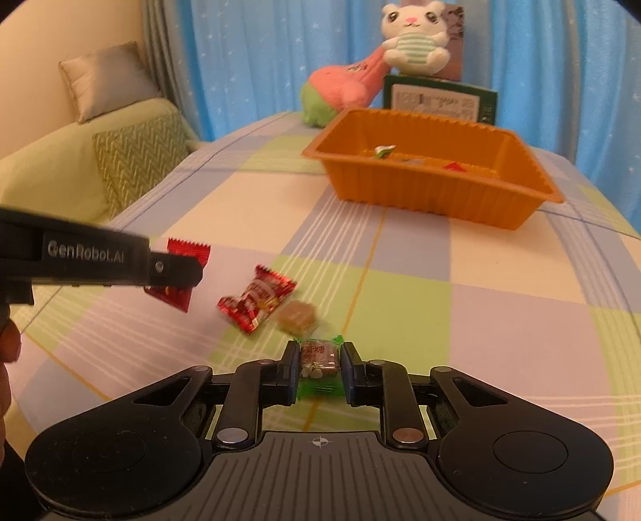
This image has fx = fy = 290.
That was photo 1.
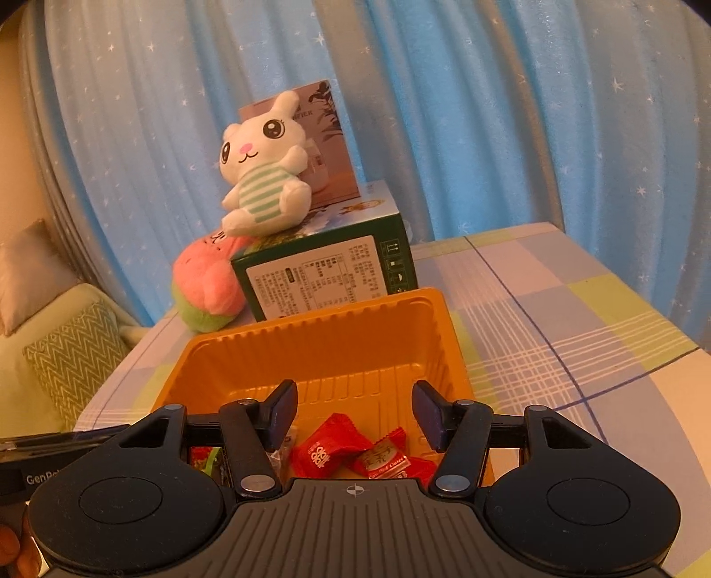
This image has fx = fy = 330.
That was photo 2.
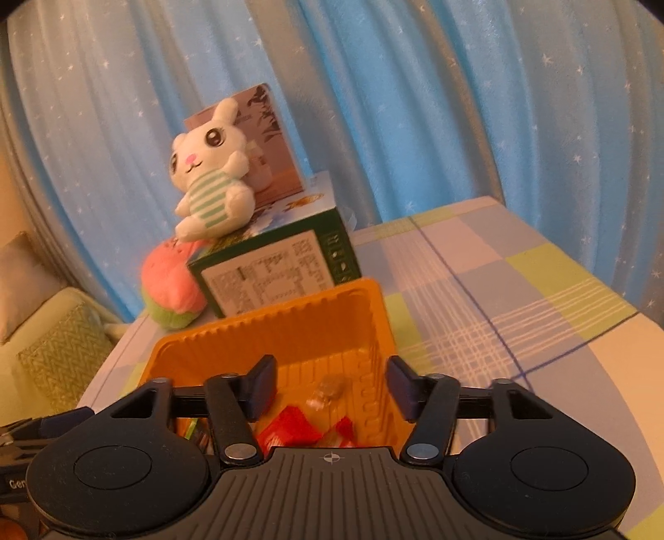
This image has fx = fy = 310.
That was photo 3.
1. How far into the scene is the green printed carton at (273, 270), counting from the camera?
~372 mm
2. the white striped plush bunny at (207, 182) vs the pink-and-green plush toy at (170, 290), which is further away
the pink-and-green plush toy
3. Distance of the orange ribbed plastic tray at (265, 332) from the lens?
~315 mm
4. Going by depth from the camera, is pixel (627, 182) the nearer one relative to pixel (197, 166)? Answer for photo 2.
yes
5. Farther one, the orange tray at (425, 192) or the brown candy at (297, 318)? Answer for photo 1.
the orange tray
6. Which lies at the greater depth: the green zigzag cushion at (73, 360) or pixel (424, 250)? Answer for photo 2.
the green zigzag cushion at (73, 360)
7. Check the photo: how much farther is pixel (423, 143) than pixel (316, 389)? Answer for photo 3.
~302 mm
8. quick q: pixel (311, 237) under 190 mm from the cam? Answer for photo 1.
no
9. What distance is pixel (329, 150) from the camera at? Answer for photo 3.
~546 mm
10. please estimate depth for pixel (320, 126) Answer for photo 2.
~413 mm
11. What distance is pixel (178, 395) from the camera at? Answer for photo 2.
~289 mm
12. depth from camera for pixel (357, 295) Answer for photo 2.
~385 mm
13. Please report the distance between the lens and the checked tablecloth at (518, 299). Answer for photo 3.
~298 mm
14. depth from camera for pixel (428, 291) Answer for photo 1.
~223 mm
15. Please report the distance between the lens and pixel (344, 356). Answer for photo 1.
~112 mm
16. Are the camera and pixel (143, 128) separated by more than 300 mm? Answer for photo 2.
yes
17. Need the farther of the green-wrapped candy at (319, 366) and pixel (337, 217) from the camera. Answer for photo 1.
pixel (337, 217)
